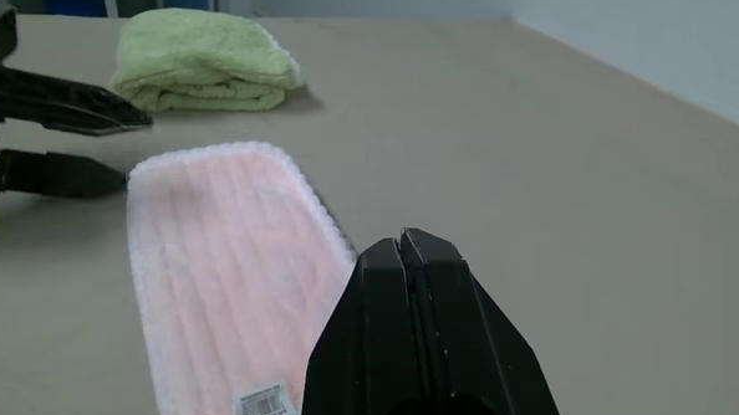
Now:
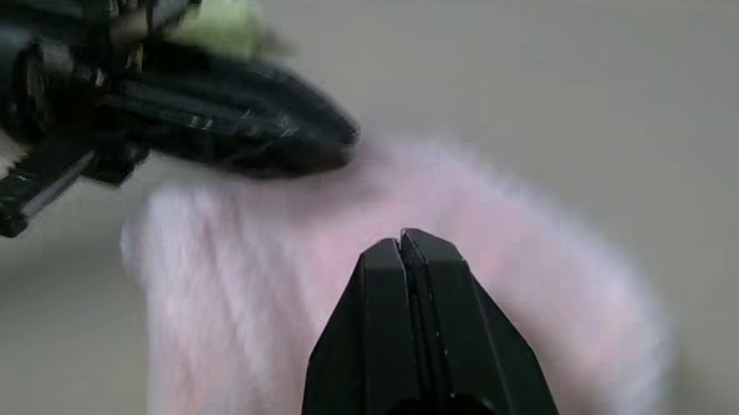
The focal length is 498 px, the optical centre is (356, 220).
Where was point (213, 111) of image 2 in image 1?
moved
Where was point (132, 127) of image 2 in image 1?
moved
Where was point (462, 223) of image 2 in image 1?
hidden
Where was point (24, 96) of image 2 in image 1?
moved
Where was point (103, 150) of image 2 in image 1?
moved
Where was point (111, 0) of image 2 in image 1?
moved
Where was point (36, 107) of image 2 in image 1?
moved
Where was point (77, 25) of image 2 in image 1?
moved
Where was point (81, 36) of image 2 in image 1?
moved
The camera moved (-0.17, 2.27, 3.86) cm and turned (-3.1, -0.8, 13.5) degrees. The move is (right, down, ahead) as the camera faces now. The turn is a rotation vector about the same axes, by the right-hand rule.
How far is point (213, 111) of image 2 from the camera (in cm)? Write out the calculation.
Match in image 1: it moved, so can't triangulate
Depth by eye ≈ 15.9 cm
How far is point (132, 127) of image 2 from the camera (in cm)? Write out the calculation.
Match in image 1: it moved, so can't triangulate
Depth by eye ≈ 16.0 cm
